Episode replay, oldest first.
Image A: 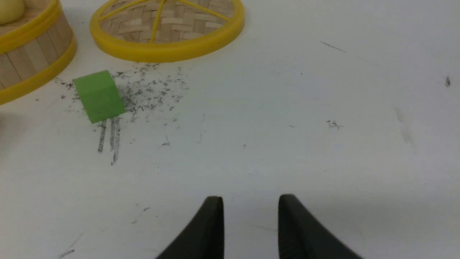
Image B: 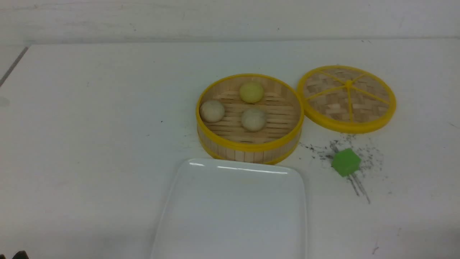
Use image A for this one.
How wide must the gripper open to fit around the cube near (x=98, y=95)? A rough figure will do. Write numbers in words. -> Thirty-one millimetres
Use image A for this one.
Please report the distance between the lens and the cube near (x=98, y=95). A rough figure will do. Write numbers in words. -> Two hundred seventy-eight millimetres
